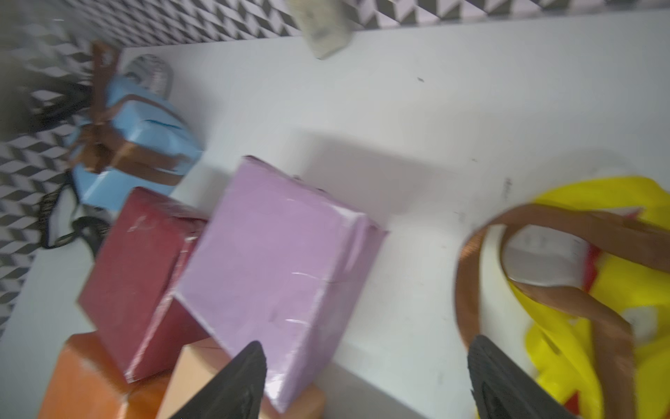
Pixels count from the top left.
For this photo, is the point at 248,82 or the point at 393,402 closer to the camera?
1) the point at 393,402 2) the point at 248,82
1
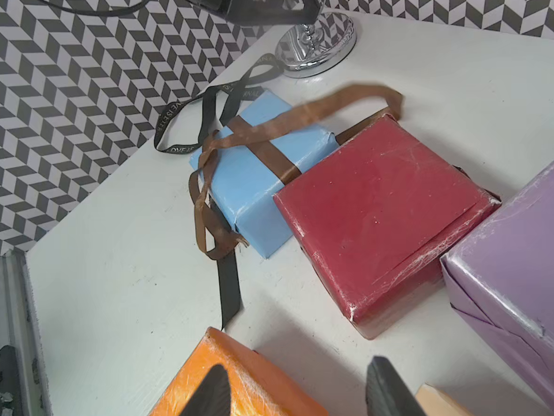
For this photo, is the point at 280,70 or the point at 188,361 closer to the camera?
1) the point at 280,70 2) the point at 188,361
2
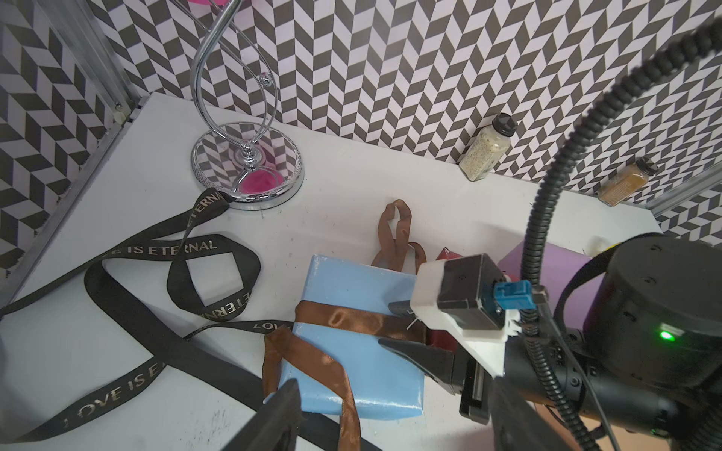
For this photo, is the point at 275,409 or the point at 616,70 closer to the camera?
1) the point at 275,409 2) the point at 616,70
1
